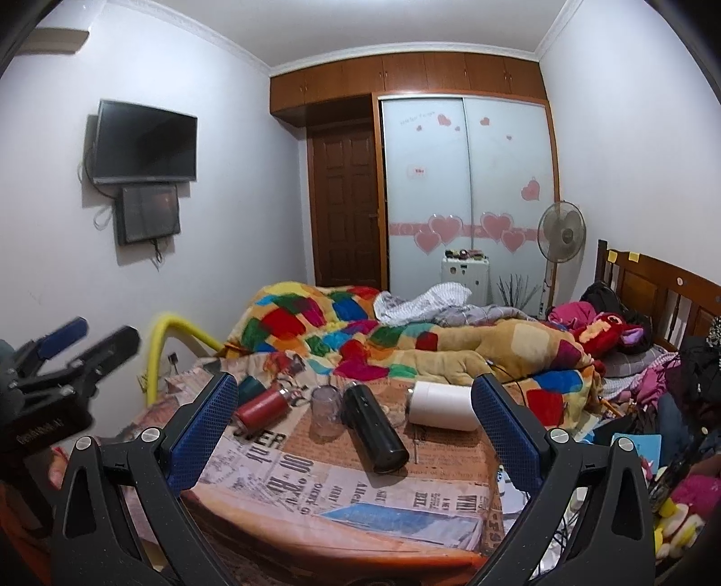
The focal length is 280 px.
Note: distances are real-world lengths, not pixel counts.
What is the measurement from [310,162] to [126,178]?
7.381ft

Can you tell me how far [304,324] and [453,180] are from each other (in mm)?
1719

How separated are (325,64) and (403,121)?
958mm

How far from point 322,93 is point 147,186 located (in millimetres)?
1753

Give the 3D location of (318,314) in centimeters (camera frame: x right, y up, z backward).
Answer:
(-13.9, -6.7, -115.3)

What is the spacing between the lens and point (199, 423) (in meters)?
0.08

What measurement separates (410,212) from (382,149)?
1.897 ft

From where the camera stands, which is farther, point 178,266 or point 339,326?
point 178,266

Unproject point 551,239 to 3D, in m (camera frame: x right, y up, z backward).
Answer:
(1.282, 0.377, -1.432)

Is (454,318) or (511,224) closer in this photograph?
(454,318)

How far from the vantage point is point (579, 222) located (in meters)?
1.34

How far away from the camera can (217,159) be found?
1630 millimetres

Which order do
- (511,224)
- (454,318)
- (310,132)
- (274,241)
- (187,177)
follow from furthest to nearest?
(310,132) → (274,241) → (511,224) → (187,177) → (454,318)

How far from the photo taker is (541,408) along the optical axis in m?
0.55

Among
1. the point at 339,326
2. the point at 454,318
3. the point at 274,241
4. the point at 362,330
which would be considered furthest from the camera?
the point at 274,241

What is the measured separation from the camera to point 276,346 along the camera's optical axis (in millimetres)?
901

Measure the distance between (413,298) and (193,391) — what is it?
195.6cm

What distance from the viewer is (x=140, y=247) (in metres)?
1.12

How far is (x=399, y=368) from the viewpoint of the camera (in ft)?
2.73

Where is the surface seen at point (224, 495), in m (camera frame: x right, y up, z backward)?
(-0.210, -0.323, -0.337)

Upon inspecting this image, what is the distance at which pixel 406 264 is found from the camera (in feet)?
7.56

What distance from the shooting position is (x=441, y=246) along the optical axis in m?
2.17

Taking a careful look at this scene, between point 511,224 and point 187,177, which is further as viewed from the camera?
point 511,224
